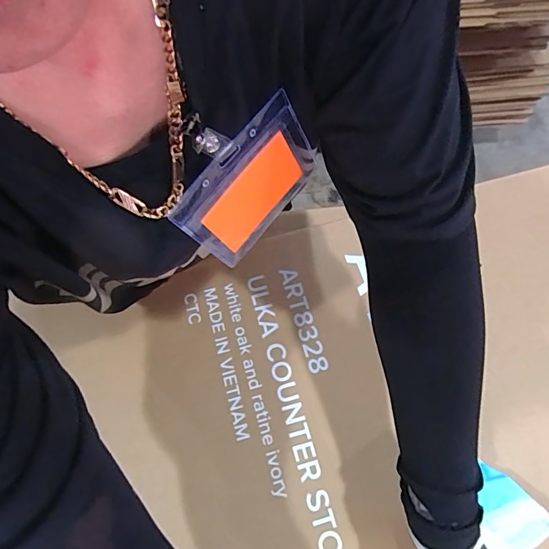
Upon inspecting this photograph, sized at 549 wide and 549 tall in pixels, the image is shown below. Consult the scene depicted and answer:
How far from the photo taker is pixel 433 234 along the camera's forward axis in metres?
0.296

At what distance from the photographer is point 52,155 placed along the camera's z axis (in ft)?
0.672

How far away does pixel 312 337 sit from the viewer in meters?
0.475

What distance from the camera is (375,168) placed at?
270mm

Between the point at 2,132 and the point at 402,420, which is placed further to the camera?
the point at 402,420

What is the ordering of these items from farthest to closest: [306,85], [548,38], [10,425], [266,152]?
[548,38] > [266,152] > [306,85] > [10,425]

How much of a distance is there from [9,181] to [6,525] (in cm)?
16.1

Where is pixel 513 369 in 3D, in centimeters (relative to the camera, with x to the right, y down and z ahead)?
(26.1, 10.3, 45.9)

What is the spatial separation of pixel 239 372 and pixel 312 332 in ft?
0.303

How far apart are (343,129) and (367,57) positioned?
0.155 feet

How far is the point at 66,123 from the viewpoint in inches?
8.15

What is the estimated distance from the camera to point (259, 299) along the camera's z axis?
494 mm

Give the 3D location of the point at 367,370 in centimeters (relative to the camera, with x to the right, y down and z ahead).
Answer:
(10.1, 10.4, 45.6)

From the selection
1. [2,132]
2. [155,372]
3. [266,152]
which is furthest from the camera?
[155,372]

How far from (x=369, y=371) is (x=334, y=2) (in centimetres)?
35.5

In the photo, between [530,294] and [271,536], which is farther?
[530,294]

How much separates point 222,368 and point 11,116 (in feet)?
1.097

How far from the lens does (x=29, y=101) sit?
0.186 m

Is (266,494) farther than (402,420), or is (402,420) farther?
(266,494)

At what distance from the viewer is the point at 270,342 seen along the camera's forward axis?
47.3 cm

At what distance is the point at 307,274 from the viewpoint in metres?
0.507

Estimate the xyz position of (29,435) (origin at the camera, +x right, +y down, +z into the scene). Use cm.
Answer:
(-12.1, 8.0, 20.8)

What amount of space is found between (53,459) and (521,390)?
17.51 inches
